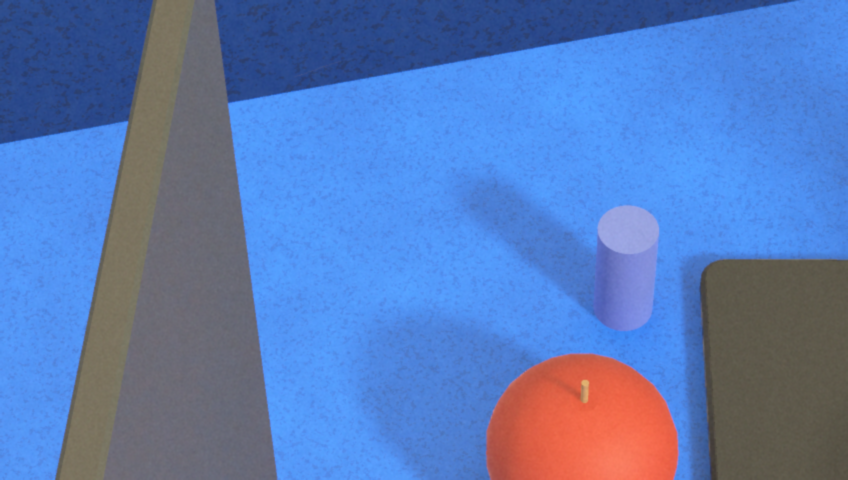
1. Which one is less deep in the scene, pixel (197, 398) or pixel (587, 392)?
pixel (197, 398)
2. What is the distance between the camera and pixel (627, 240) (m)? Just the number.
0.880
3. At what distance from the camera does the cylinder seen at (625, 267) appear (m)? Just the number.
0.883
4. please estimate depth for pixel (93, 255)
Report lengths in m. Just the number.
0.941
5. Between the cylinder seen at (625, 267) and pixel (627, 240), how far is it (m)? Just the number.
0.010
